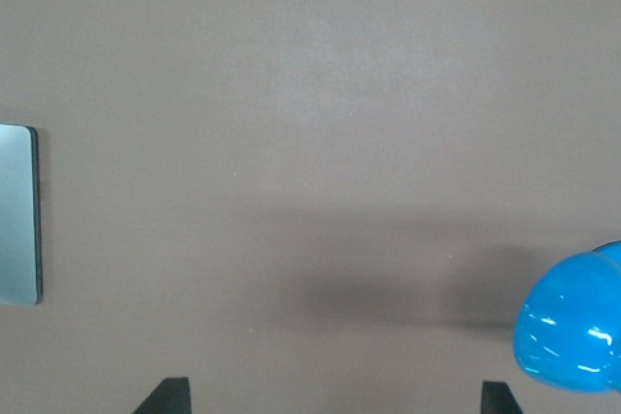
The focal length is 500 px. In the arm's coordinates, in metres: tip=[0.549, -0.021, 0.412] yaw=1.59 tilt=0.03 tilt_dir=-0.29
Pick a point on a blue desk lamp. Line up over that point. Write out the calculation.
Blue desk lamp: at (619, 345)
Spot straight below the gripper: (364, 212)
Offset right in the image ≈ 0.179 m
Offset up in the image ≈ -0.059 m
Image right, in the arm's axes = (cos(yaw), sin(yaw)) = (cos(1.59), sin(1.59)) = (-0.019, 1.000)
Image up, in the arm's axes = (-sin(yaw), cos(yaw)) = (-1.000, -0.019)
Move = offset right × image right + offset up × image up = 0.179 × (-0.019, 1.000) + (-0.059) × (-1.000, -0.019) = (0.056, 0.180) m
Target = tip + move = (0.549, -0.021) + (0.056, 0.180) = (0.605, 0.159) m
Distance to move = √(0.056² + 0.180²) = 0.189 m
Lined up before moving (within 0.02 m)? 0.189 ≥ 0.02, so no
